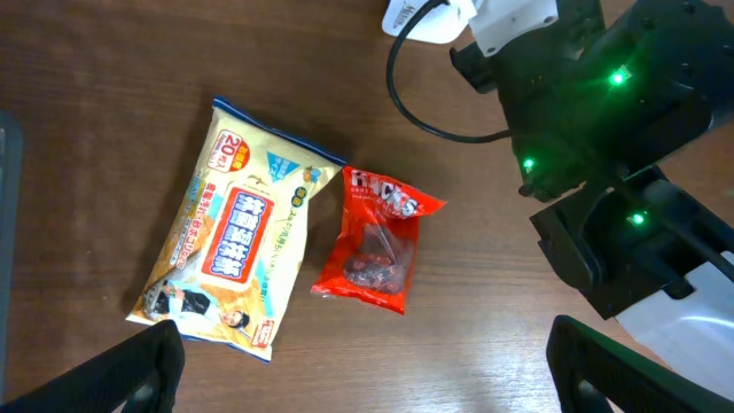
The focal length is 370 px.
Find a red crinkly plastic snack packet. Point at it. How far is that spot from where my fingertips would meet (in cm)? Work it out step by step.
Where the fingertips would meet: pixel (364, 339), depth ~ 9.5 cm
Red crinkly plastic snack packet: pixel (368, 270), depth ~ 36.1 cm
Ahead = object depth - fingertip depth = 36.1 - 9.5 = 26.6 cm
Right of the fingertips ~ 0.1 cm
Down from the fingertips ~ 2.7 cm
Distance = sqrt(ahead**2 + right**2 + down**2) = sqrt(26.6**2 + 0.1**2 + 2.7**2) = 26.7 cm
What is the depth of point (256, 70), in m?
0.385
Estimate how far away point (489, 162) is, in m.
0.449
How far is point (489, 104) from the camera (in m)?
0.452
